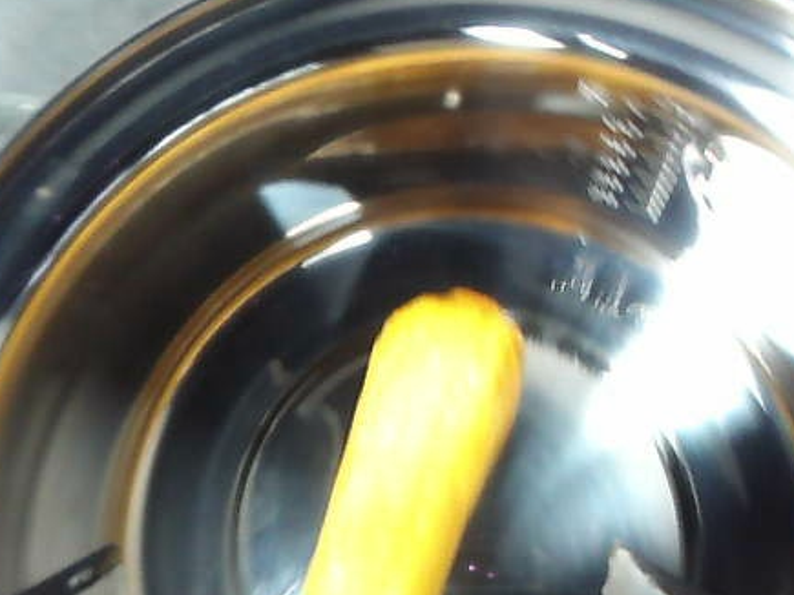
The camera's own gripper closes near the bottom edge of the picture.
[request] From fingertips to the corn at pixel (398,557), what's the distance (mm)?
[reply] 58 millimetres.
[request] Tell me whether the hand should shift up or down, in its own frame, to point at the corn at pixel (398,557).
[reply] Down.
